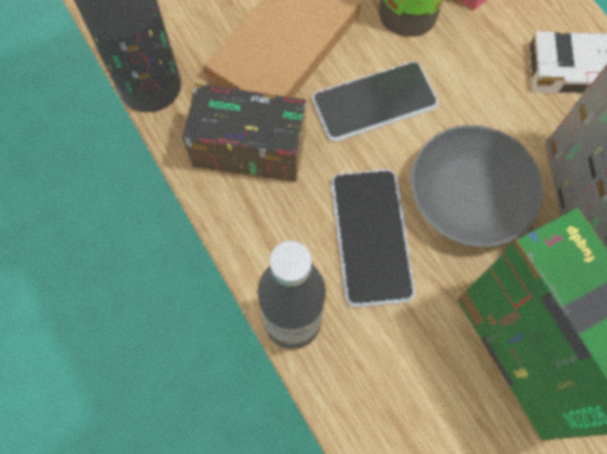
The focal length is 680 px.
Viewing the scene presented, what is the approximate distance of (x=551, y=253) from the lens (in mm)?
525

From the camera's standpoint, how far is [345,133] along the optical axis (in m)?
0.783

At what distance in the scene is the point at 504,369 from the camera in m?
0.688

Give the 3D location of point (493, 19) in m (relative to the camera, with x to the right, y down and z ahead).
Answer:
(0.241, -0.264, 0.847)

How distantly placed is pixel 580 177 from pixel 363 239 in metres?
0.237

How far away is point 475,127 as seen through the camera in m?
0.756

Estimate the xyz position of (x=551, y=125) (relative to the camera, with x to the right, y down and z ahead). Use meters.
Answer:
(0.295, -0.121, 0.798)

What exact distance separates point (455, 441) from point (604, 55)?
0.481 meters

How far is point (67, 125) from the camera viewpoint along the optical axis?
6.024 ft

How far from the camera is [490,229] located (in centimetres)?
74.5

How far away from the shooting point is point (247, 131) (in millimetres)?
708

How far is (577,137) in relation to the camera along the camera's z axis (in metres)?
0.703

